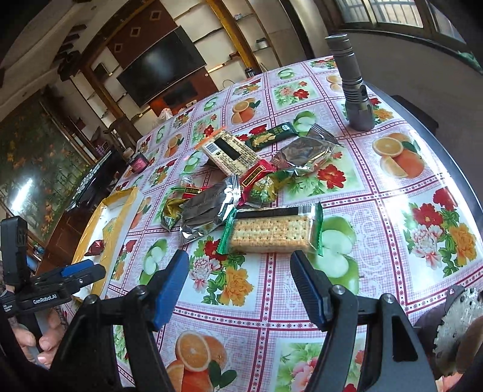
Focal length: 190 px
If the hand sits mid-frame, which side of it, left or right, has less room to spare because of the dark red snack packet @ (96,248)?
left

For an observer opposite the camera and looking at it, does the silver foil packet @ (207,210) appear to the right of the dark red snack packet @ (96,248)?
no

